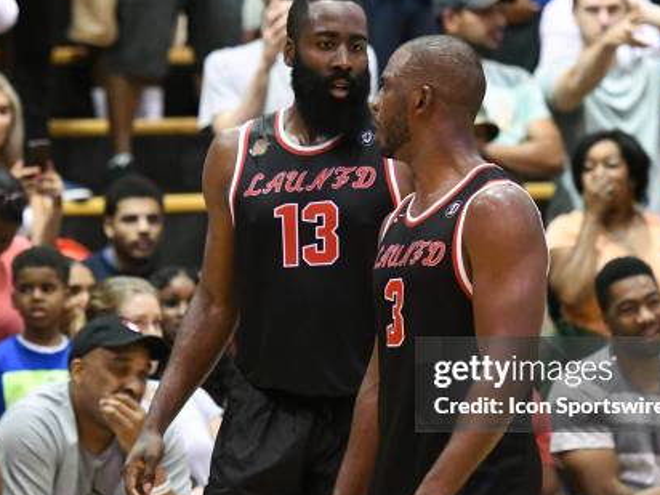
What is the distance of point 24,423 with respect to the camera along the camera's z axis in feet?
47.6

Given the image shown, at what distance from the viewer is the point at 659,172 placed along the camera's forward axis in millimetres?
19660

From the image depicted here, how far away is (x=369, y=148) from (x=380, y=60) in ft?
28.0

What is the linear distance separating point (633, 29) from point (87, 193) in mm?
2739

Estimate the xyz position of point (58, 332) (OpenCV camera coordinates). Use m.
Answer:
(-1.04, 0.33, 16.08)

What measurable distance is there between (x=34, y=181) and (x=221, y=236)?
5.74 metres

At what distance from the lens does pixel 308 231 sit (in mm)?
11485

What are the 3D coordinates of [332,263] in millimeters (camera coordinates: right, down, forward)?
(7, 44, 11437)

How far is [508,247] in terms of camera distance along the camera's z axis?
9704 millimetres

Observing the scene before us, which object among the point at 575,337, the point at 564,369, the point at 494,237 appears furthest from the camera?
the point at 575,337

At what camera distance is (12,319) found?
1633 centimetres

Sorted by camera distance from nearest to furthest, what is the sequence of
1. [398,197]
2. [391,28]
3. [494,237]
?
1. [494,237]
2. [398,197]
3. [391,28]

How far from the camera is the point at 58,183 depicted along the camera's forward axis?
1749 cm

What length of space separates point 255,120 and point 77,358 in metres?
2.85

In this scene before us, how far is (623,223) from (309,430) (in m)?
6.82

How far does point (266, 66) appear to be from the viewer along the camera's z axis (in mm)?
17927

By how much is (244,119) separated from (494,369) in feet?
28.3

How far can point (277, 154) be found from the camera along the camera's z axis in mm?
11713

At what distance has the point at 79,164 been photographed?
68.6 feet

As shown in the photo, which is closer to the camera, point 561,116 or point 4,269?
point 4,269

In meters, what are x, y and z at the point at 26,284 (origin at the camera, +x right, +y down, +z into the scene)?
(-1.14, 0.14, 15.78)

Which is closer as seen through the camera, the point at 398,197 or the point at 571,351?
the point at 398,197

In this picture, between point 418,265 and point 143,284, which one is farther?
point 143,284
